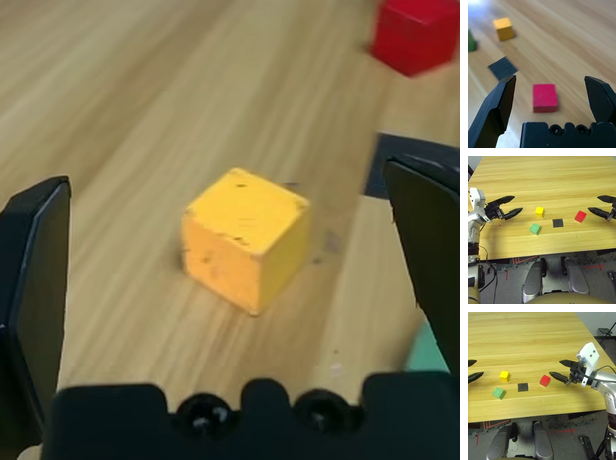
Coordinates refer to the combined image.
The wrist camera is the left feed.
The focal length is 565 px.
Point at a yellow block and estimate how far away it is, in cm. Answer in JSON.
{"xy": [244, 236], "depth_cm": 21.9}
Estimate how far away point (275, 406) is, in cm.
6.0
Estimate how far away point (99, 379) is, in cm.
21.8
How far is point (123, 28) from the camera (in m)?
0.455
